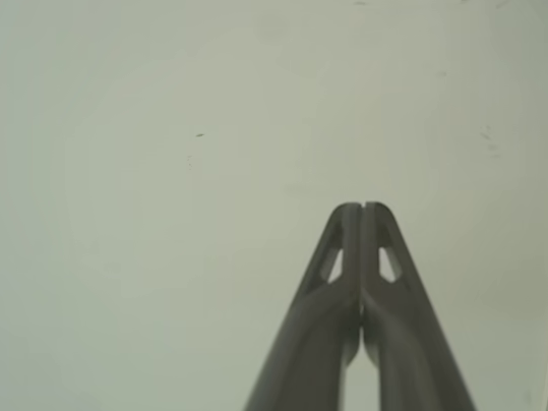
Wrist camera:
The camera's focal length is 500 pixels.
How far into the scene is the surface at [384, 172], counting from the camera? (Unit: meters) Close to 0.664 meters.
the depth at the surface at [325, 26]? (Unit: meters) Its depth is about 0.589 meters.
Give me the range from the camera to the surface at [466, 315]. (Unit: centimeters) 76.1 centimeters or so.
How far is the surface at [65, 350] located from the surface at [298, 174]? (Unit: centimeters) About 44.7 centimeters, straight-line.
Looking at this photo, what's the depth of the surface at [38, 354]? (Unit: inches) Roughly 32.2 inches from the viewpoint.
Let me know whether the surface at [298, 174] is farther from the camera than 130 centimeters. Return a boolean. false
